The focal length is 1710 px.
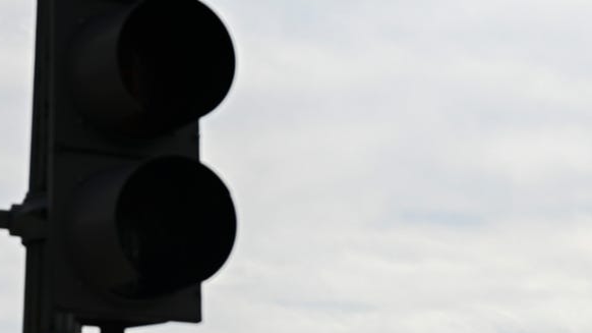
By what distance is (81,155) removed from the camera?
3.84m

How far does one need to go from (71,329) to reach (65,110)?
492 millimetres

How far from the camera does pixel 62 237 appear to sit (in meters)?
3.77

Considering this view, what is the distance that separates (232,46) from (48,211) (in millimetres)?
571

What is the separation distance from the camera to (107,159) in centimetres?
386

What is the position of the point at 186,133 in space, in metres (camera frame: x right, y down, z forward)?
(-0.25, -0.08, 3.97)

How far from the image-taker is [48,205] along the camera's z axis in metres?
3.82

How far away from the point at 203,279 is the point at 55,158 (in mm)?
428

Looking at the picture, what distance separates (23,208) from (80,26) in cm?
44

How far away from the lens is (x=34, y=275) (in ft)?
12.5

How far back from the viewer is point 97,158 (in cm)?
385

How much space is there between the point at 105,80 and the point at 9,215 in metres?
0.39

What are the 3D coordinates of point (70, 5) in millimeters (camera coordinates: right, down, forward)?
(-522, -372, 3961)

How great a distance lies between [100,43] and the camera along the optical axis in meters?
3.76

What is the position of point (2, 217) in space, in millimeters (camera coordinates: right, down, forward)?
(-664, 115, 3867)

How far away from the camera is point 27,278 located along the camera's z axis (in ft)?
12.7

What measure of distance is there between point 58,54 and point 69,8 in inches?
4.8

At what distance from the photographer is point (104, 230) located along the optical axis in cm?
364
